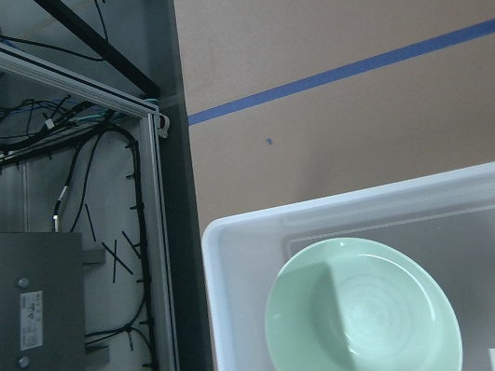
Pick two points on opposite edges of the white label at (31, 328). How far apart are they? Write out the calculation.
Real size ~ 13.8 cm
Edges: (31, 292), (31, 348)
Apparent size = 348 - 292 = 56 px
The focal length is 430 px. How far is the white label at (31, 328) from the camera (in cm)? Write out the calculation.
Distance = focal length * real size / apparent size = 430 * 13.8 / 56 = 106.0 cm
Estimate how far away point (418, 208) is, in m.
0.30
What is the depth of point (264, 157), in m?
0.37
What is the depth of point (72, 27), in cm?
122.7
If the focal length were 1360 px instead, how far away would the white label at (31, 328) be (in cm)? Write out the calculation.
Distance = focal length * real size / apparent size = 1360 * 13.8 / 56 = 335.1 cm
